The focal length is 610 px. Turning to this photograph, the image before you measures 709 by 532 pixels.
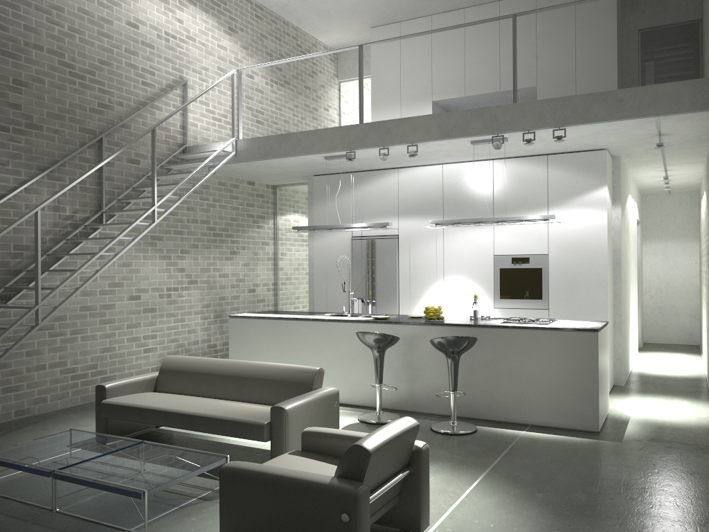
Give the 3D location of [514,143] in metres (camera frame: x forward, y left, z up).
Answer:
(7.16, -1.86, 1.42)

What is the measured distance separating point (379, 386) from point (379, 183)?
356cm

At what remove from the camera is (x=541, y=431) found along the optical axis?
5.85 metres

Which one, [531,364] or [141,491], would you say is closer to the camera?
[141,491]

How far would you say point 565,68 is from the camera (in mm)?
9729

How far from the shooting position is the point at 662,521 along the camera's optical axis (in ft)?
12.4

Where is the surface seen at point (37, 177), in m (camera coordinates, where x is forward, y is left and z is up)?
(6.62, 3.42, 0.95)

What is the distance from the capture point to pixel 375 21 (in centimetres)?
1108

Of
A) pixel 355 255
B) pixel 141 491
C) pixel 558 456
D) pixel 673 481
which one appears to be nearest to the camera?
pixel 141 491

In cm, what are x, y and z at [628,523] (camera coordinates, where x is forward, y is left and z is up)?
(375, -167, -157)

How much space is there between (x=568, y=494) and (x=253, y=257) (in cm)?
685

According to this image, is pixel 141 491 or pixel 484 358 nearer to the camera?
pixel 141 491

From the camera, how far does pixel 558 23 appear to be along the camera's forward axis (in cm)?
978

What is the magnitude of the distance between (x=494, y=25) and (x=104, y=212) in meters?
6.95

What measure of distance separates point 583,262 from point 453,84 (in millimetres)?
4456

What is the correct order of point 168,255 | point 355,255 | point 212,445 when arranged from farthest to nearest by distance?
point 355,255 > point 168,255 > point 212,445

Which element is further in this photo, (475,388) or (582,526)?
(475,388)

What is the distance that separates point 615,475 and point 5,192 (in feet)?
20.7

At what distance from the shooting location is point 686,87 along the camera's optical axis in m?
5.75

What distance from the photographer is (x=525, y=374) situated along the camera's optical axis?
606 centimetres

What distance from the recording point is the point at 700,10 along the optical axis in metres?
9.55

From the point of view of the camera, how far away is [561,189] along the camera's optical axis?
25.3 ft

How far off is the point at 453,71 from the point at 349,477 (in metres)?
8.93
